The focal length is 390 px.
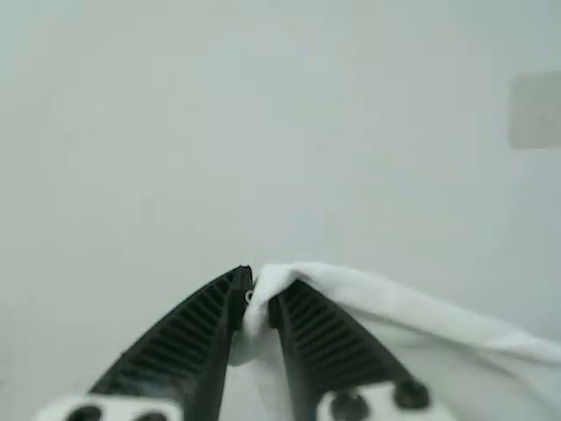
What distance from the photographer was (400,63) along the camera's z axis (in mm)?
341

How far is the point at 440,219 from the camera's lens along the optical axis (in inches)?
14.00

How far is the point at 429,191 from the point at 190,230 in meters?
0.23

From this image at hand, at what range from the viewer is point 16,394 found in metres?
0.43

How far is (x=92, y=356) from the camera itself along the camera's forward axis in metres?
0.42

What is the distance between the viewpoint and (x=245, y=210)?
0.38 meters

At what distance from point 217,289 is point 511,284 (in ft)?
1.12

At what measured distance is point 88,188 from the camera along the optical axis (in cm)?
39.7

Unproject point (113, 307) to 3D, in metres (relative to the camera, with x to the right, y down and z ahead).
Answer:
(-0.169, 0.099, 0.407)

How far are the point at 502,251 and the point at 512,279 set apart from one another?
29 millimetres

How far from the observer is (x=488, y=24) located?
326 mm

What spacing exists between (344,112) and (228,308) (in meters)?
0.28

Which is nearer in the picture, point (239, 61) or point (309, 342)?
point (309, 342)

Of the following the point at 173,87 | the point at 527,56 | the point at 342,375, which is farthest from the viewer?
the point at 173,87

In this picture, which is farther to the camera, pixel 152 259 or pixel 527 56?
pixel 152 259

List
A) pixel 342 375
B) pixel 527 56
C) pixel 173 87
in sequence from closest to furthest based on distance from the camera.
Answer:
1. pixel 342 375
2. pixel 527 56
3. pixel 173 87

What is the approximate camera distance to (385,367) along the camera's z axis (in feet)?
0.28

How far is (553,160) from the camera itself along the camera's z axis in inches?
13.40

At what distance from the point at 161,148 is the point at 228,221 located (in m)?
0.10

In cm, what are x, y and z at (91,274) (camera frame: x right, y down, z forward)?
(-19.1, 6.5, 40.5)

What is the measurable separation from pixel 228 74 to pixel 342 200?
15.7 centimetres

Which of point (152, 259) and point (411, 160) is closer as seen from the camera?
point (411, 160)

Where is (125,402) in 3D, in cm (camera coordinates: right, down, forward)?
(-2.8, 3.5, 7.3)
